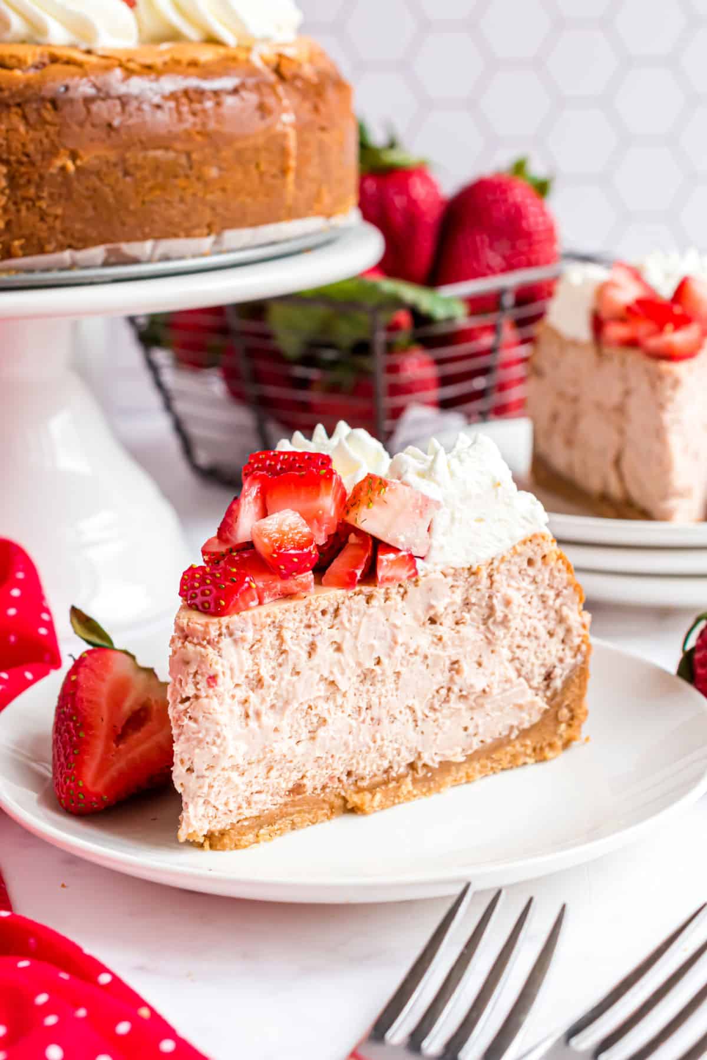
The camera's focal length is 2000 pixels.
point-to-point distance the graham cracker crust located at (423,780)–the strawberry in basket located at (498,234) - 12.4 in
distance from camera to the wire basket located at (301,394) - 28.3 in
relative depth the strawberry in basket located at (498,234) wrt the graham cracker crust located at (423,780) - 10.3 in
